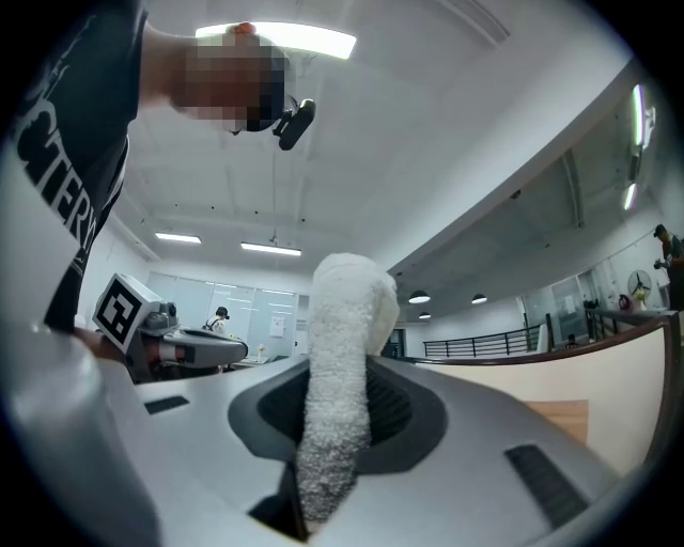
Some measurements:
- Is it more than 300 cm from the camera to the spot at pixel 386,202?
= Nope.
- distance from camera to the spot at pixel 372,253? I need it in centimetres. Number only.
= 263.7
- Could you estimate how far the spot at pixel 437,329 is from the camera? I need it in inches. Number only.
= 238.5
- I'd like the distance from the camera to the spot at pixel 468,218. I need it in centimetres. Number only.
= 112.2
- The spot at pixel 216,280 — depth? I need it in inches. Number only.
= 133.1
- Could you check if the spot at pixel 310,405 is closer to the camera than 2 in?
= Nope.
